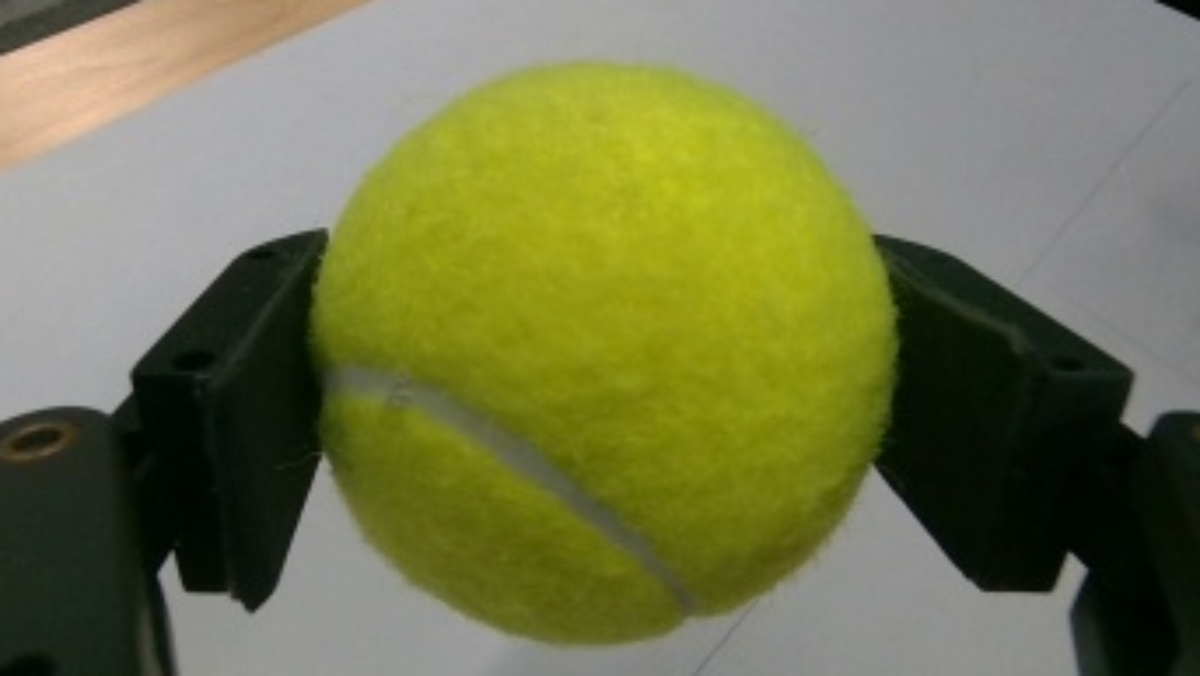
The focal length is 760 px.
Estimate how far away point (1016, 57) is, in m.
0.38
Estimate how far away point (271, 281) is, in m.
0.09
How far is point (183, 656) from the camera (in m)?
0.20
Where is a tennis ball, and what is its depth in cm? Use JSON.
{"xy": [603, 309], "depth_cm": 7.2}
